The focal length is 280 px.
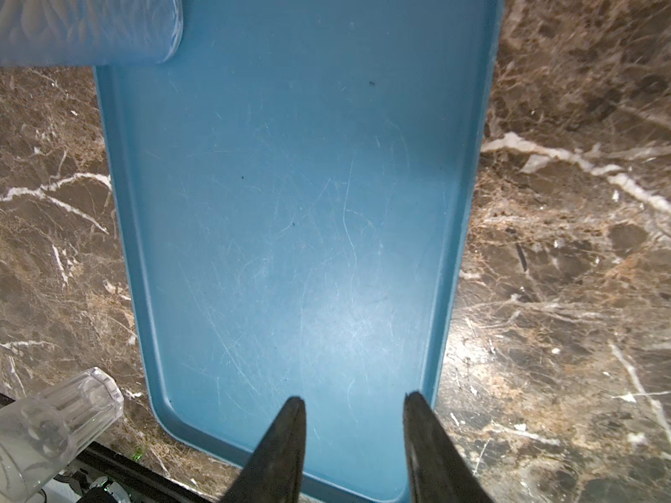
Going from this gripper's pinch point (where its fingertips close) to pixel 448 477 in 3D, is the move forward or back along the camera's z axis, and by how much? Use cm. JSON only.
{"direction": "back", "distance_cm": 3.5}

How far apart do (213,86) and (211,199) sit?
0.237 feet

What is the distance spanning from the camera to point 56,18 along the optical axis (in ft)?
0.468

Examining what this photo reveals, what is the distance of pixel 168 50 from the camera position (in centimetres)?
19.5

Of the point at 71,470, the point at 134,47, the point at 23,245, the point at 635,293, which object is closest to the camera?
the point at 635,293

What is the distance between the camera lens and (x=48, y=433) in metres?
0.293

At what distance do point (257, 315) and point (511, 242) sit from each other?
18.8 centimetres

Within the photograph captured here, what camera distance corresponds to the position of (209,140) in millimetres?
206

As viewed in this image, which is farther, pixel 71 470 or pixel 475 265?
pixel 71 470

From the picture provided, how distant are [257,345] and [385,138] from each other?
0.181m

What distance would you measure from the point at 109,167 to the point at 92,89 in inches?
2.50

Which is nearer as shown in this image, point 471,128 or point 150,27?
point 471,128

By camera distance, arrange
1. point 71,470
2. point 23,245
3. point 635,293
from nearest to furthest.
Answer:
point 635,293, point 23,245, point 71,470

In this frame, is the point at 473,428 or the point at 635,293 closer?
the point at 635,293

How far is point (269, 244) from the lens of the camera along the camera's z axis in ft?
0.689

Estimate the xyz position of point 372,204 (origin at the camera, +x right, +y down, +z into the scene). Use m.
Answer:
(0.024, -0.028, 0.175)

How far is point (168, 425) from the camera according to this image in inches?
12.11

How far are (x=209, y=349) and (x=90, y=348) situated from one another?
18.8 centimetres

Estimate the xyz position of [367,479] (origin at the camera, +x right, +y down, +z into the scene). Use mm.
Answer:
(28, 180, 238)

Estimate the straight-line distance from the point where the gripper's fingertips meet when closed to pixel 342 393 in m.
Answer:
0.138

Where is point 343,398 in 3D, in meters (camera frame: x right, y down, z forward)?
(0.007, 0.109, 0.223)

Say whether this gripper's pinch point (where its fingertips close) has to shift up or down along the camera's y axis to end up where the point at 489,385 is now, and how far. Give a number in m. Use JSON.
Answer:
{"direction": "down", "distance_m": 0.034}

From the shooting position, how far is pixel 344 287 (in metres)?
0.197

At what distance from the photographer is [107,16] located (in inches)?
6.23

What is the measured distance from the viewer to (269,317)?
227 mm

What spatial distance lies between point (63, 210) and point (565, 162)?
1.371 feet

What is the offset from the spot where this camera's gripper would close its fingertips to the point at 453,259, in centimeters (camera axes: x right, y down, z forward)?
(6.4, -4.5, 6.7)
